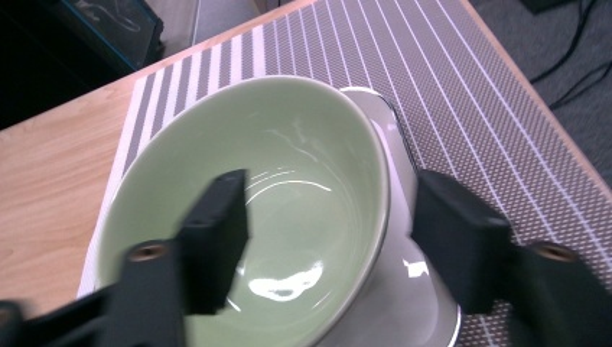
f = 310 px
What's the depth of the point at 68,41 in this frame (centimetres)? Around 114cm
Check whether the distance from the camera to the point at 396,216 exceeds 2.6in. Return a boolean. True
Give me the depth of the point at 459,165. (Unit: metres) Around 0.16m
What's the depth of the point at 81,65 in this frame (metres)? Around 1.21m
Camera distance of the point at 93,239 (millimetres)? Around 235mm
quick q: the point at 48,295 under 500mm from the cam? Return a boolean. True
